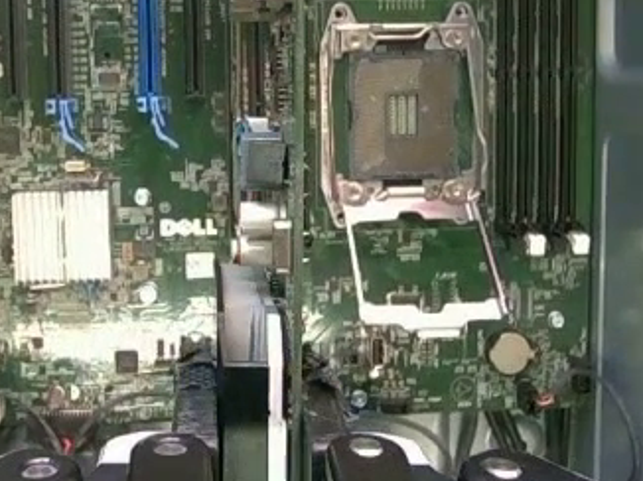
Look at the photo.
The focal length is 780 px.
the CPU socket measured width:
0.076 metres
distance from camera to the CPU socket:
0.358 metres
